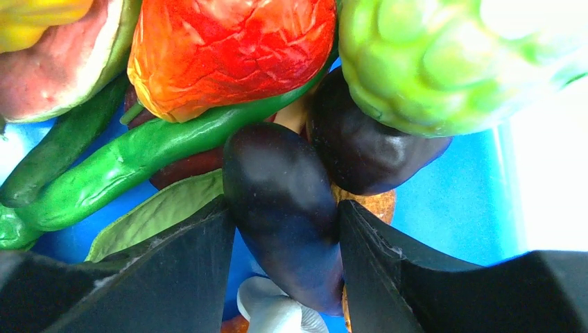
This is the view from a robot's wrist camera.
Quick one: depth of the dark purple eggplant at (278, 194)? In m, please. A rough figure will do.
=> 0.10 metres
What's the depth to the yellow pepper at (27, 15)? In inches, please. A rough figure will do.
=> 3 inches
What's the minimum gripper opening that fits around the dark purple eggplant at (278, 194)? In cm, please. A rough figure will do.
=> 4 centimetres
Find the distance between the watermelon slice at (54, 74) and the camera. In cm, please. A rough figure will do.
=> 10 centimetres
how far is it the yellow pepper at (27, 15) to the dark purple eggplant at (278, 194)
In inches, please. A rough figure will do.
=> 3 inches
